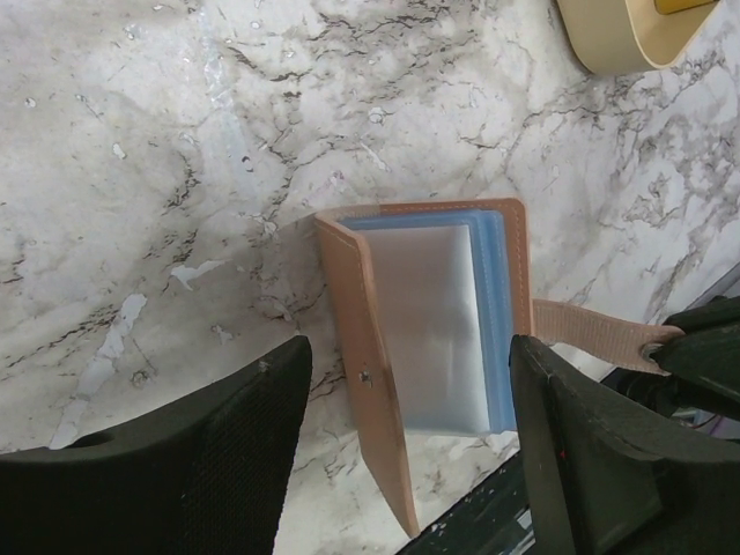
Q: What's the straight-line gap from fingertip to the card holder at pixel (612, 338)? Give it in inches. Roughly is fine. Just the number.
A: 3
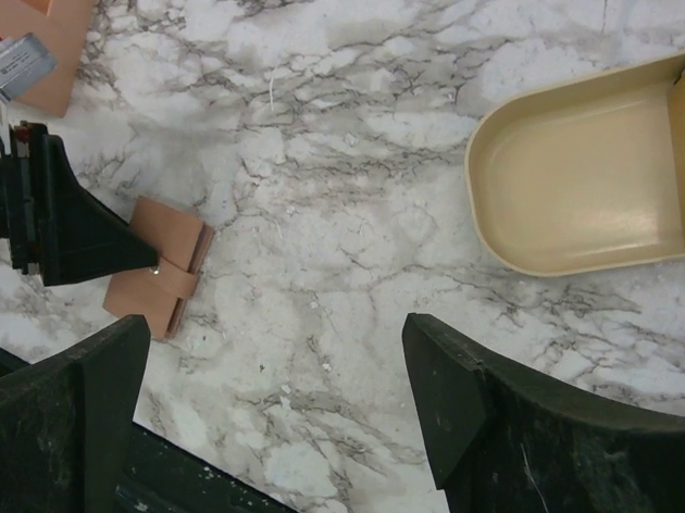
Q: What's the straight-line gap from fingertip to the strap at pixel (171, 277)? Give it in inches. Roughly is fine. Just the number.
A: 10
